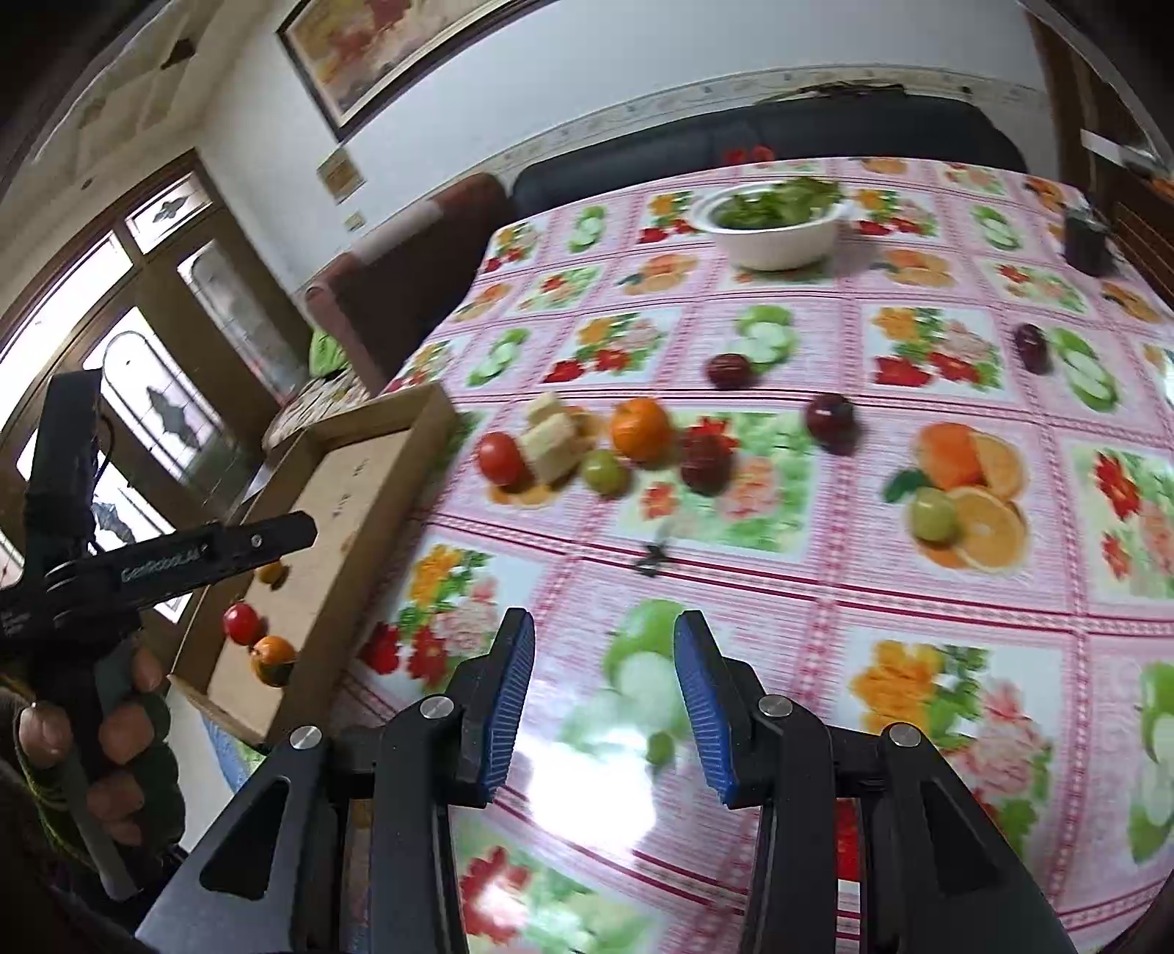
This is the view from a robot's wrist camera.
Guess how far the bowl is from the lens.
29.5 centimetres
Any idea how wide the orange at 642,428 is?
3.3 centimetres
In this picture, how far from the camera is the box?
37.4 centimetres
